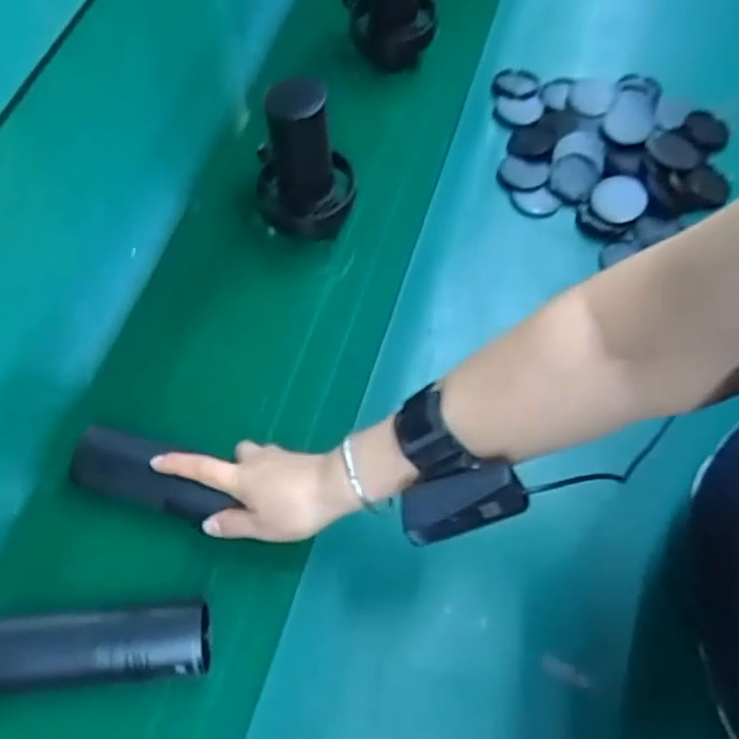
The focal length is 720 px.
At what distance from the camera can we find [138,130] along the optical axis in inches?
54.78

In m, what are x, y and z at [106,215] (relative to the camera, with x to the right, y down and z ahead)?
(-0.584, -0.345, 1.537)

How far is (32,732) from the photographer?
0.532 m

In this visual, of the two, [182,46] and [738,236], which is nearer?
[738,236]

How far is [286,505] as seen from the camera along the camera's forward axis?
19.66 inches

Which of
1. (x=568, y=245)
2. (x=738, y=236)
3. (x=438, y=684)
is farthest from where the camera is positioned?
(x=568, y=245)

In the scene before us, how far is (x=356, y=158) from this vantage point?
32.09 inches

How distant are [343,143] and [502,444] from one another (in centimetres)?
49.8

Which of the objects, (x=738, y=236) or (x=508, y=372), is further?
(x=508, y=372)

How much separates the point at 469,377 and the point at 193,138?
1.200 meters

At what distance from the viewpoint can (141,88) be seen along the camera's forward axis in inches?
51.54

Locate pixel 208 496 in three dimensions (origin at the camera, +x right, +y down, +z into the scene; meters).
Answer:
(-0.126, 0.098, 0.552)

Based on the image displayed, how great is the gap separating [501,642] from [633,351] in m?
0.292

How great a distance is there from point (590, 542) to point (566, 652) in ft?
0.277

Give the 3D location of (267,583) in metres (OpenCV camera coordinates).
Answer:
(-0.083, 0.171, 0.579)

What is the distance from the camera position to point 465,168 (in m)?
0.801

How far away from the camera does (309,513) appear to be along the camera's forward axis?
49.0 cm

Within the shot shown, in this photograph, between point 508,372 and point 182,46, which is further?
point 182,46

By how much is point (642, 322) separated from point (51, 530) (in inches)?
19.73

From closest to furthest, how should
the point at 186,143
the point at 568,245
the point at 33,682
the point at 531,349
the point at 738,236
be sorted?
1. the point at 738,236
2. the point at 531,349
3. the point at 33,682
4. the point at 568,245
5. the point at 186,143

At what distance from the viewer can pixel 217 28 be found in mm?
1220

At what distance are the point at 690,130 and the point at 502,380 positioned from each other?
22.35 inches

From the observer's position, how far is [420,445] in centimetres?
44.4
